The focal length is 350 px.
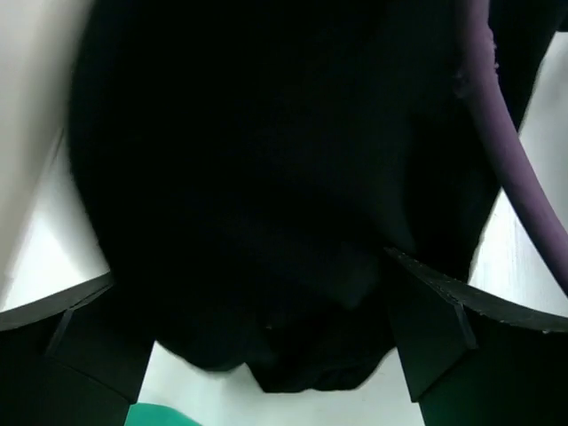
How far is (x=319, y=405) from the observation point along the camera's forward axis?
35.1 centimetres

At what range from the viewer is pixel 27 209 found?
50.7cm

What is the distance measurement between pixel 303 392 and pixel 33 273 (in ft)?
1.291

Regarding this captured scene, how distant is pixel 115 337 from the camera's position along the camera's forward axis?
4.10 inches

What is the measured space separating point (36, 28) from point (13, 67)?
7.7cm

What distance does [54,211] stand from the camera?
49.3 cm

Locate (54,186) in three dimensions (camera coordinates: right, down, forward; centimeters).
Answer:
(-34.3, -4.6, 50.8)

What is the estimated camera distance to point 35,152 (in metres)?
0.524

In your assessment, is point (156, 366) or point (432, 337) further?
point (156, 366)

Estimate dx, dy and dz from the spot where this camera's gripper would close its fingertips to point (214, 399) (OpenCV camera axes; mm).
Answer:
(-72, 180, 222)

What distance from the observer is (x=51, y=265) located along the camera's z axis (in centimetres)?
46.5

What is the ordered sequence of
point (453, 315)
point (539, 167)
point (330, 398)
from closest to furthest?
point (453, 315) < point (330, 398) < point (539, 167)

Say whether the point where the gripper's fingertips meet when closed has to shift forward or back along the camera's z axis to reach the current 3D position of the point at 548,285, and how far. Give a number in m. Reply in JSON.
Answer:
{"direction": "forward", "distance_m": 0.196}

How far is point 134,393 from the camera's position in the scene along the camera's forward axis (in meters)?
0.116

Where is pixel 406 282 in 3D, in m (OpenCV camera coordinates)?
(0.041, 0.022, 0.118)

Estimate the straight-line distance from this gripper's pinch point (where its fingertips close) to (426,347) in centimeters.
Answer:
7.1

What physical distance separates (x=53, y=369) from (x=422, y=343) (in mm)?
97

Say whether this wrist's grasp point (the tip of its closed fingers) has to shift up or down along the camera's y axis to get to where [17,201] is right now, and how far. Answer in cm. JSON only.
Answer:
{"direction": "up", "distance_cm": 4.0}

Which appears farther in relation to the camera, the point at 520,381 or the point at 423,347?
the point at 423,347

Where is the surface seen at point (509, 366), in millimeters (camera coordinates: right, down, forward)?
(41, 27, 62)

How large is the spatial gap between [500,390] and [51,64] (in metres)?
0.684

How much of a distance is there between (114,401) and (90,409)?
0.042 feet

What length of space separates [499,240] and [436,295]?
0.331 metres

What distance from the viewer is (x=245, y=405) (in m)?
0.364

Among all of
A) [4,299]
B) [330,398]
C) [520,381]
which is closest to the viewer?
[520,381]

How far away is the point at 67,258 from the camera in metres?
0.464

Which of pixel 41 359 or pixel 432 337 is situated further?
pixel 432 337
